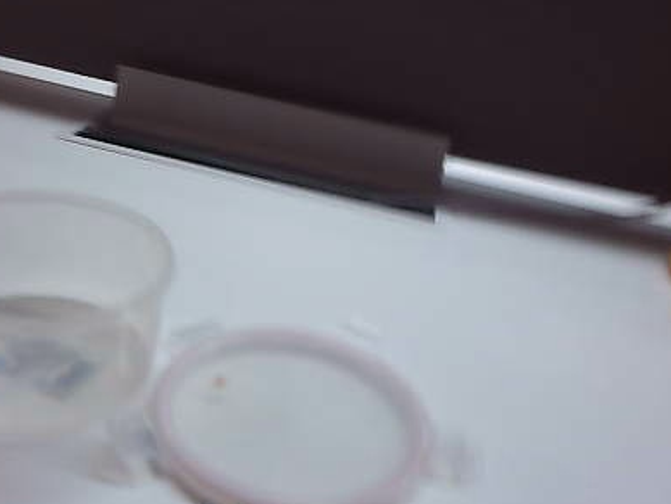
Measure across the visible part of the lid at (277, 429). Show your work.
Actual size: about 15.4 cm
Opposite edges: (154, 429), (430, 429)
Apparent size = 430 - 154 = 276 px
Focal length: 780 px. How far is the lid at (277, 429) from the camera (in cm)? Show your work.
Distance = focal length * actual size / apparent size = 780 * 15.4 / 276 = 43.5 cm
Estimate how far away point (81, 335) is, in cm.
39.0
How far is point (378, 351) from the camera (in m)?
0.52
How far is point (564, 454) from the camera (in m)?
0.45
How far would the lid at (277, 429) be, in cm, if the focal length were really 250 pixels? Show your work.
Distance = focal length * actual size / apparent size = 250 * 15.4 / 276 = 13.9 cm
